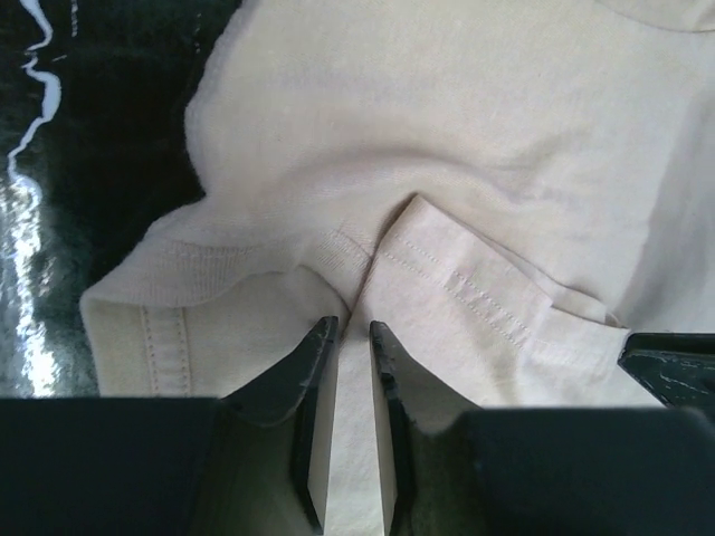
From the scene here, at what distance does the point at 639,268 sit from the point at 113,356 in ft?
0.830

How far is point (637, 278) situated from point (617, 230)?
4.3 centimetres

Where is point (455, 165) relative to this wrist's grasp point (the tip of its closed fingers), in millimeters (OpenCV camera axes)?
(35, -56, 2)

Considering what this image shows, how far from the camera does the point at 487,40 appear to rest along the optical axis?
14.4cm

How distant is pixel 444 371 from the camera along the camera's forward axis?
0.185 m

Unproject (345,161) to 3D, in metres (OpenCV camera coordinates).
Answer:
(-0.004, -0.032, 0.127)

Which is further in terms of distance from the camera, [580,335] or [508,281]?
[580,335]

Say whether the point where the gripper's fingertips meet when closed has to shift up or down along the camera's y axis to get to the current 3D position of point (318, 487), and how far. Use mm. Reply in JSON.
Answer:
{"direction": "down", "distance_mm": 24}

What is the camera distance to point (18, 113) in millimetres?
94

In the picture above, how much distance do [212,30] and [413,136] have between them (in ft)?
0.217

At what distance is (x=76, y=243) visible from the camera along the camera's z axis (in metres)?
0.108

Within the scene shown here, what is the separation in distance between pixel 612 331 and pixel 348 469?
6.17 inches

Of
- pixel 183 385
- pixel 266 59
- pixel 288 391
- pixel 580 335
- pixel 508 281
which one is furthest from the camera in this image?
pixel 580 335

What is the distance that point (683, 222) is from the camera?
243 millimetres

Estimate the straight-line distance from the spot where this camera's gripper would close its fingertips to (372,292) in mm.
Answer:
14

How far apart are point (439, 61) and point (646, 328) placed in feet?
0.726

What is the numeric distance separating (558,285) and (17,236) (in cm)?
20.4

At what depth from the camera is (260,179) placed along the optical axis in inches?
4.36

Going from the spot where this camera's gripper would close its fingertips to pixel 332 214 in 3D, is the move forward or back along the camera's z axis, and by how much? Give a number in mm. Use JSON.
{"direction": "back", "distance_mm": 19}

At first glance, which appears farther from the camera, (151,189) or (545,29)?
(545,29)

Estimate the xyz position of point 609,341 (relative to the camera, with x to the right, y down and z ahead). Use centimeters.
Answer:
(13.4, 3.7, 23.1)

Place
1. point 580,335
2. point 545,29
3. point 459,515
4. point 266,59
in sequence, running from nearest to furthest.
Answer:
point 459,515 < point 266,59 < point 545,29 < point 580,335

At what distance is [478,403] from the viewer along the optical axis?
20.4 centimetres

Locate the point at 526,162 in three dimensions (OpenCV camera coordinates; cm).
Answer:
(6.6, -4.3, 17.0)

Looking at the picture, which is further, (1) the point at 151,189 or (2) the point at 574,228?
(2) the point at 574,228

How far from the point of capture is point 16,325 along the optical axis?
0.107 meters

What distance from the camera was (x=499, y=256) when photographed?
178mm
